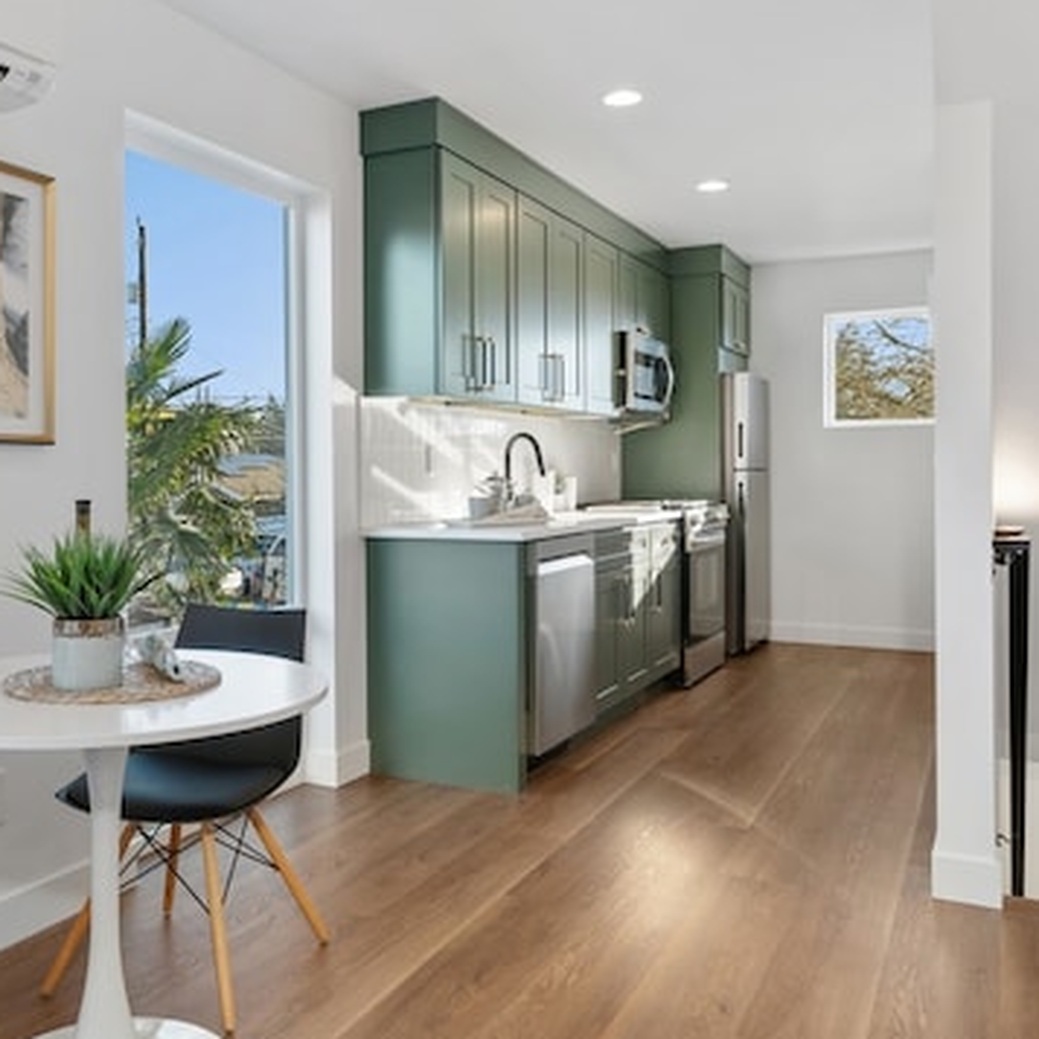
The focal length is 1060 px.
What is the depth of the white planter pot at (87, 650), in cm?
203.1
